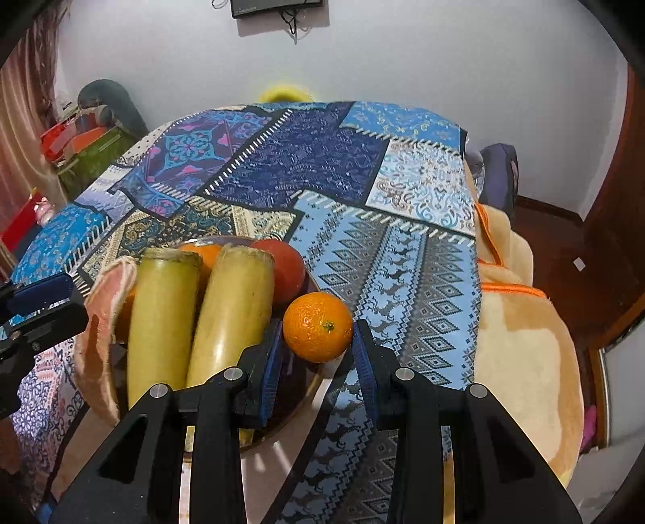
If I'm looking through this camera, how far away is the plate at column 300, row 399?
Roughly 12.2 centimetres from the viewpoint.
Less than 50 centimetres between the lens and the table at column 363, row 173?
yes
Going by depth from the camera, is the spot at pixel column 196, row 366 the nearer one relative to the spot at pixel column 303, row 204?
yes
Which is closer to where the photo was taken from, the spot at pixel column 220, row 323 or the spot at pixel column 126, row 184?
The spot at pixel column 220, row 323 is closest.
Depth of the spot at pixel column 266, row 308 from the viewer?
Looks like 12.2 centimetres.
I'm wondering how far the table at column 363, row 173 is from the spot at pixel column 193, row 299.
It comes to 23.8 centimetres.
